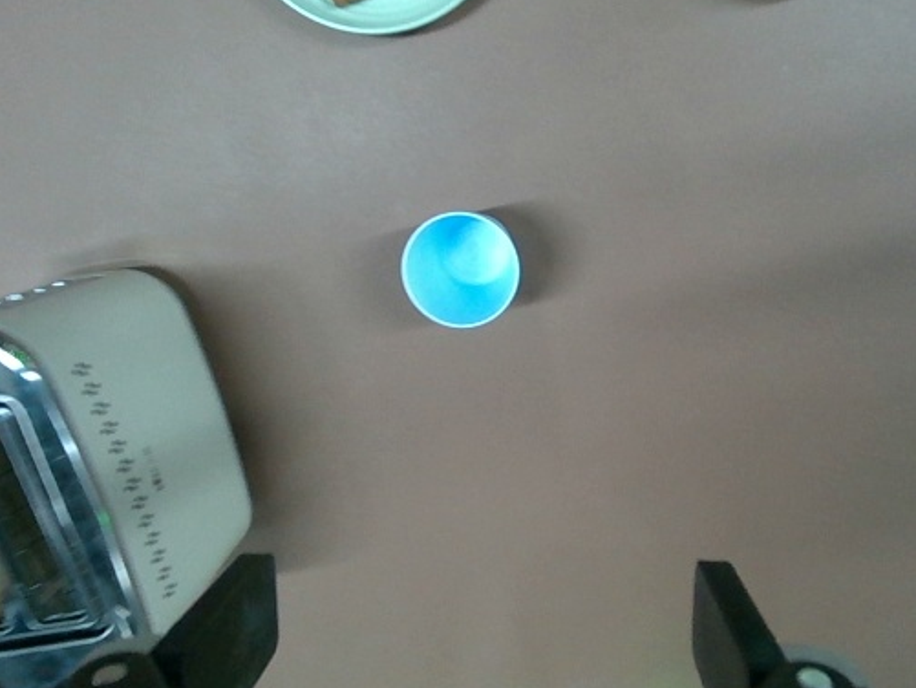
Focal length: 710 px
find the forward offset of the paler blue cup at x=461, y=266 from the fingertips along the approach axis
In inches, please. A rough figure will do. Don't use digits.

Fifteen inches.

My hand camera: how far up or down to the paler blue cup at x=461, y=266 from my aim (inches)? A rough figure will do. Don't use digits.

Three inches up.

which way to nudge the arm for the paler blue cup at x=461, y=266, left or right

Left.

